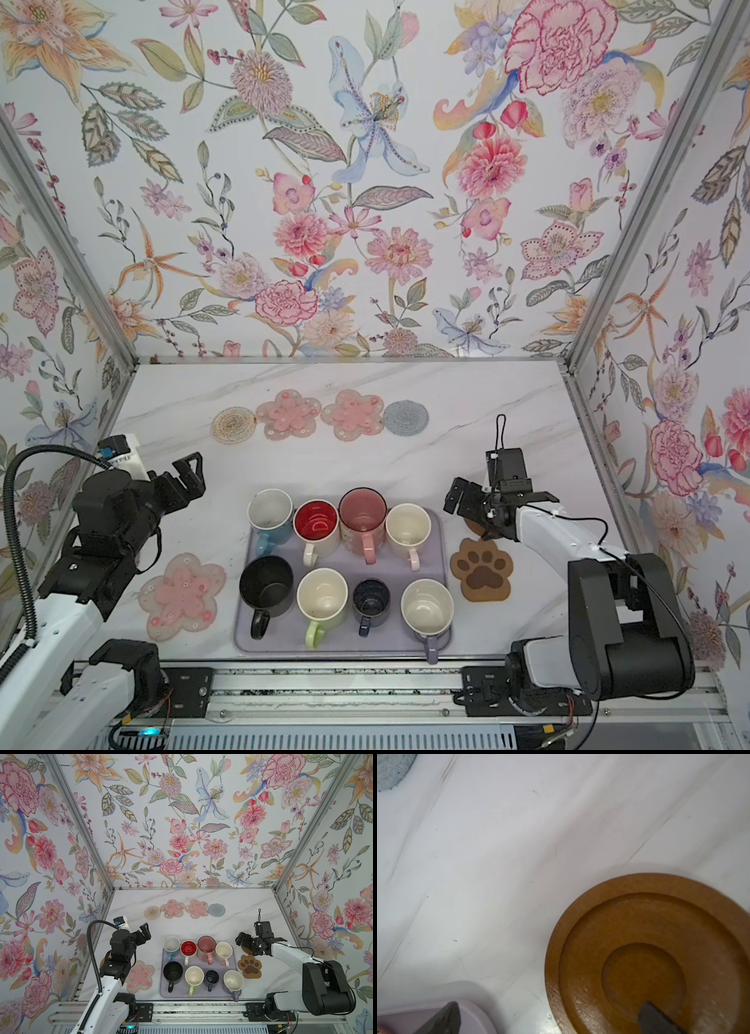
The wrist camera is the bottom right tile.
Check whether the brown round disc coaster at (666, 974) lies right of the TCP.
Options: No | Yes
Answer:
Yes
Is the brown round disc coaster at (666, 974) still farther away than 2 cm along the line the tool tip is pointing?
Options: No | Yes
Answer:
No
